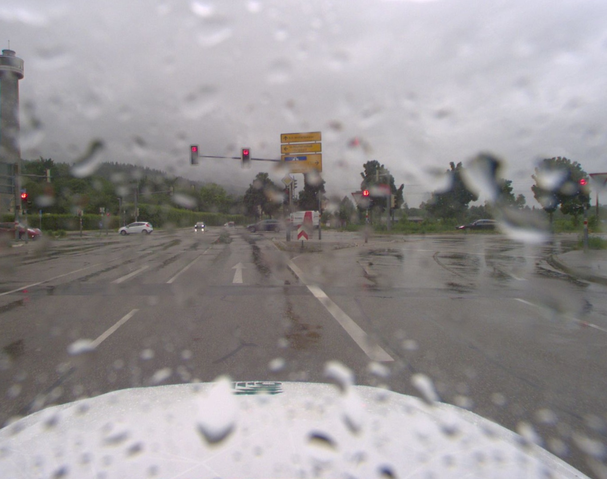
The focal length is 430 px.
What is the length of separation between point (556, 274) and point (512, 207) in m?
65.0

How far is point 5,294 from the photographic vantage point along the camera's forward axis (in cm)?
818

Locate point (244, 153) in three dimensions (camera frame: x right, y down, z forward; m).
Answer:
(-4.00, -5.52, 27.50)

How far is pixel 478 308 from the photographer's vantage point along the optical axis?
26.4 ft

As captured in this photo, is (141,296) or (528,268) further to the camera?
(528,268)

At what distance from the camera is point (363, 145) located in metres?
27.4

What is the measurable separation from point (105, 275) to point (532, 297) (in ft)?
33.3

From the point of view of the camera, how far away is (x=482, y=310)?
787 cm

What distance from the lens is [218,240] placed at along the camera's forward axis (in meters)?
29.0

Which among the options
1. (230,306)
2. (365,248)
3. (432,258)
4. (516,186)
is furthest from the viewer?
(516,186)

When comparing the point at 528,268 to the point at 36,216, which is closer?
the point at 528,268

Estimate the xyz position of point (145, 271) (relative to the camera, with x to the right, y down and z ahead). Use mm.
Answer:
(-4790, 934, 12394)

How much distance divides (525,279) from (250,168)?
61.8 ft

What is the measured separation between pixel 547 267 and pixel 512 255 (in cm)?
491

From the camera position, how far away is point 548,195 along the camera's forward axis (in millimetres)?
58948

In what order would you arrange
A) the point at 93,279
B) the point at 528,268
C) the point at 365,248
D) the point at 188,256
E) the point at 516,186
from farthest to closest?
the point at 516,186
the point at 365,248
the point at 188,256
the point at 528,268
the point at 93,279

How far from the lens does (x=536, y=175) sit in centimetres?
6067

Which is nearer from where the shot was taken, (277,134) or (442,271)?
(442,271)

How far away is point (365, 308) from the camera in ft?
25.0

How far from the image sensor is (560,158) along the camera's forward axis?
57381 millimetres

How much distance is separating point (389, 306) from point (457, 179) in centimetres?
5466

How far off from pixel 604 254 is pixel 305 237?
39.6ft

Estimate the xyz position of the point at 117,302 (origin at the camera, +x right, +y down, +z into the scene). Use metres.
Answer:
(-3.45, 1.14, 7.55)
